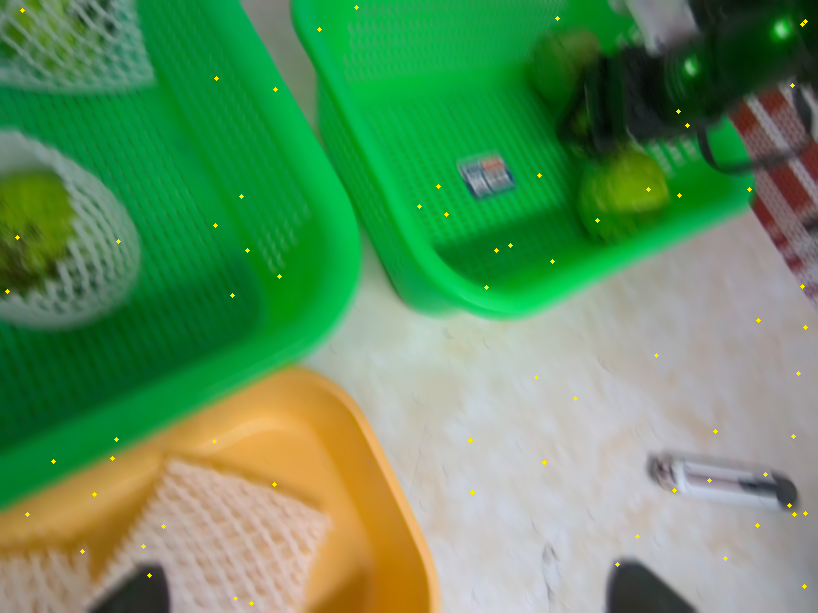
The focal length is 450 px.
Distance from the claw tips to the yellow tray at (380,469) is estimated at 14 cm.
